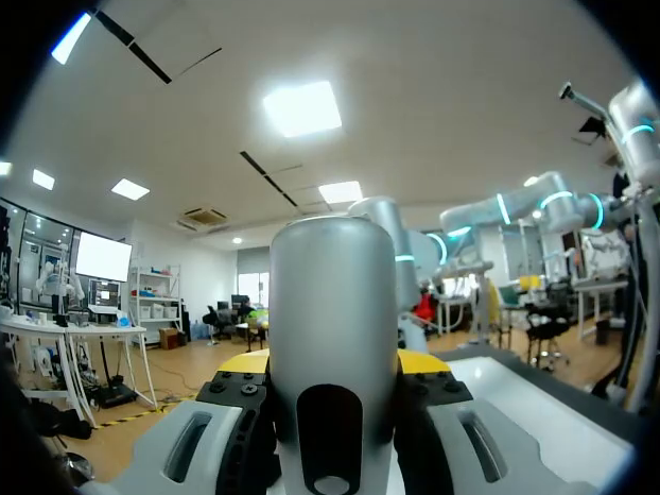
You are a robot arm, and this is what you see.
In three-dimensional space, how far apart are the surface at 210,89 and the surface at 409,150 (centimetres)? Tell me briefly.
Straight-line distance, the surface at 210,89 to the surface at 409,150: 225.7cm.
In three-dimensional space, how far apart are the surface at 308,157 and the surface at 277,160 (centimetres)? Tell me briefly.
Straight-line distance, the surface at 308,157 to the surface at 277,160: 38.0cm.
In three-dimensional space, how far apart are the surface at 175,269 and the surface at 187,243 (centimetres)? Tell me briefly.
Straight-line distance, the surface at 175,269 to the surface at 187,243: 71.4cm.
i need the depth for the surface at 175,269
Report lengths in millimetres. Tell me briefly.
The estimated depth of the surface at 175,269 from the camera is 4268mm.
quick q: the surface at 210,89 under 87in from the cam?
Yes
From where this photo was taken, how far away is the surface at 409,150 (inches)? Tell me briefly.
The distance between the lens and the surface at 409,150 is 96.1in.
